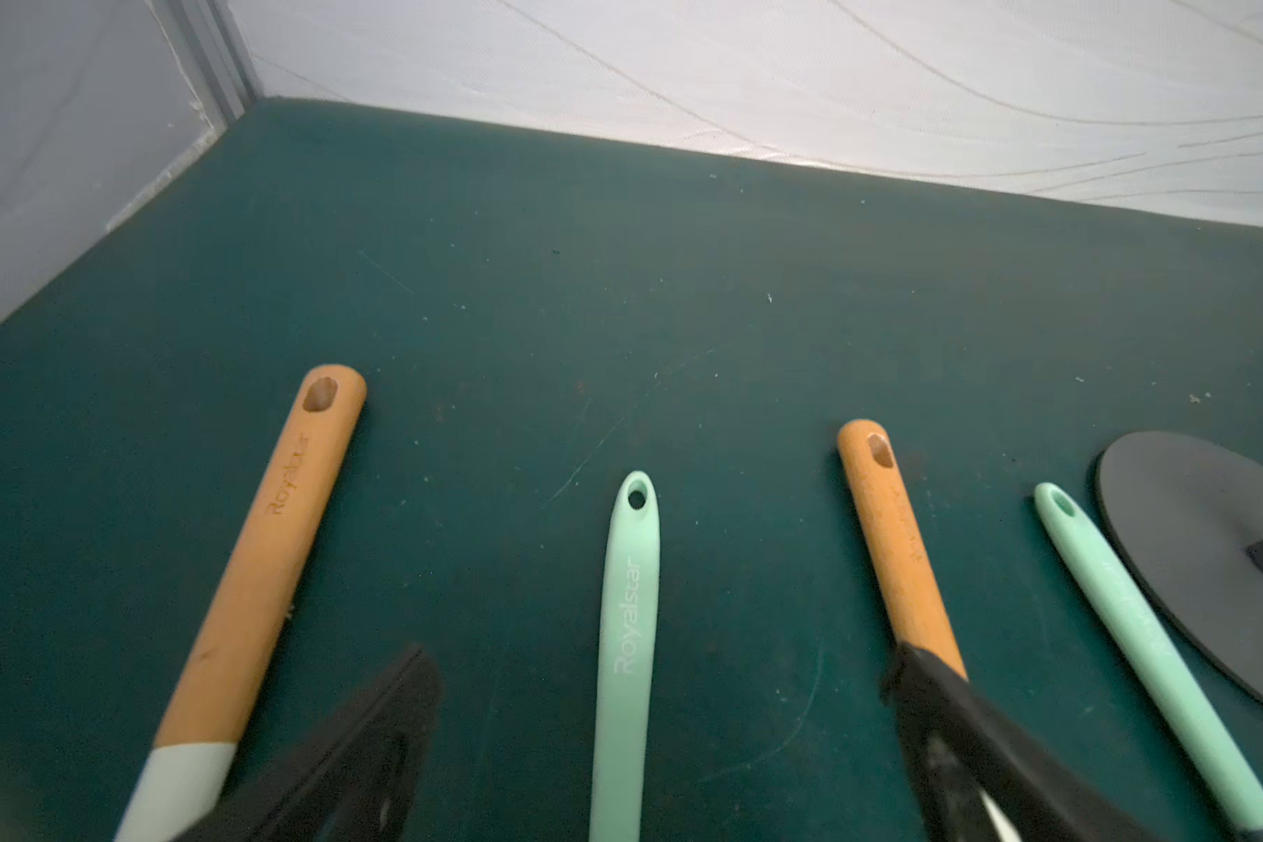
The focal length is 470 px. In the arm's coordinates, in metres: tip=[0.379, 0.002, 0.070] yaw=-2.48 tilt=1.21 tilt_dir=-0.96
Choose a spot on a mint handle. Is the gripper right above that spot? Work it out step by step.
Mint handle: at (629, 620)
Going straight down, the gripper lands at: (639, 732)
Gap right in the picture ≈ -0.005 m
Gap up in the picture ≈ 0.028 m
Picture right, in the arm's axes = (cos(yaw), sin(yaw)) = (cos(-2.48), sin(-2.48)) = (-0.789, -0.614)
Picture up, in the arm's axes = (-sin(yaw), cos(yaw)) = (0.614, -0.789)
Move = gap right × picture right + gap up × picture up = -0.005 × (-0.789, -0.614) + 0.028 × (0.614, -0.789) = (0.021, -0.019) m
Target = tip + move = (0.379, 0.002) + (0.021, -0.019) = (0.400, -0.017) m
Distance to move = √(0.021² + (-0.019)²) = 0.028 m
Lined up (within 0.02 m)? 0.028 ≥ 0.02, so no
